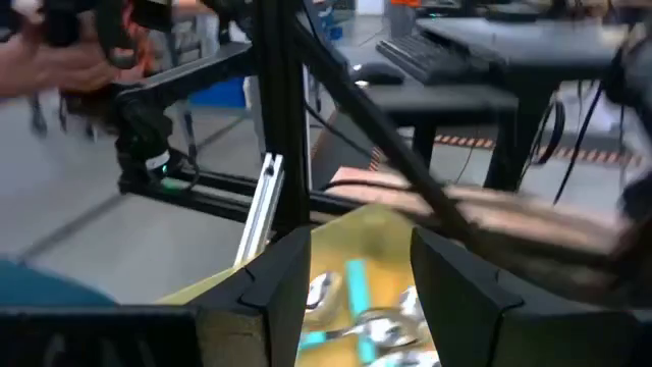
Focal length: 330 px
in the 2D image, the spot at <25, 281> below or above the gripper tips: Below
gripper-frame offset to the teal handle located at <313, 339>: Left: 26 mm, then down: 155 mm, then forward: 110 mm
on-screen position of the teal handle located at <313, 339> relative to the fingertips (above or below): Below
